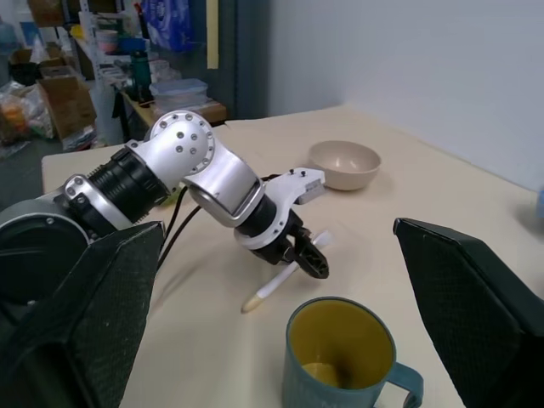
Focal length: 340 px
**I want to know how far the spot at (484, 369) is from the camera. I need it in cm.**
6cm.

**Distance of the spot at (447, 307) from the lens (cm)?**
8cm.

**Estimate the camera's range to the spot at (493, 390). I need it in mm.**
63mm.

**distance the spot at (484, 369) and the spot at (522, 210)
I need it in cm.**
61cm.

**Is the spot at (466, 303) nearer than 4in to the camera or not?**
Yes.

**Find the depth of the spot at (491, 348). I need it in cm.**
6cm.

